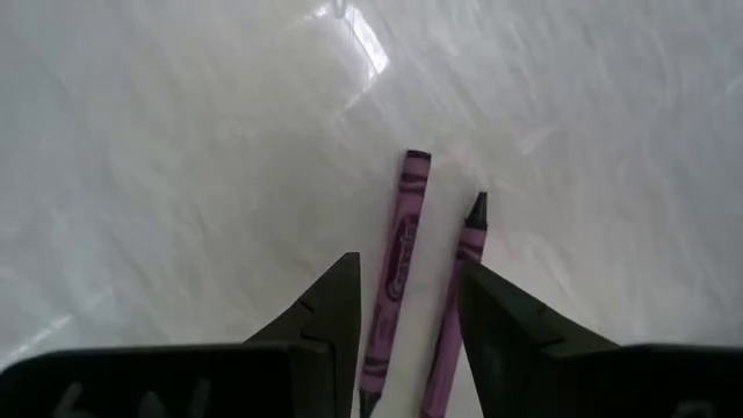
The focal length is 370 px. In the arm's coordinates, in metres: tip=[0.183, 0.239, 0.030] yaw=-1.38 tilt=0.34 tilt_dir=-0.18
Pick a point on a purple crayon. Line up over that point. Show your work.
Purple crayon: pixel (416, 164)
Going straight down, the gripper lands at: (407, 270)
Offset right in the picture ≈ 0.002 m
Offset up in the picture ≈ 0.033 m
Picture right, in the arm's axes = (cos(yaw), sin(yaw)) = (cos(-1.38), sin(-1.38)) = (0.190, -0.982)
Picture up, in the arm's axes = (-sin(yaw), cos(yaw)) = (0.982, 0.190)
Move = offset right × picture right + offset up × picture up = 0.002 × (0.190, -0.982) + 0.033 × (0.982, 0.190) = (0.033, 0.004) m
Target = tip + move = (0.183, 0.239) + (0.033, 0.004) = (0.216, 0.243) m
Distance to move = √(0.033² + 0.004²) = 0.033 m
Lined up before the move (within 0.02 m)? 0.033 ≥ 0.02, so no
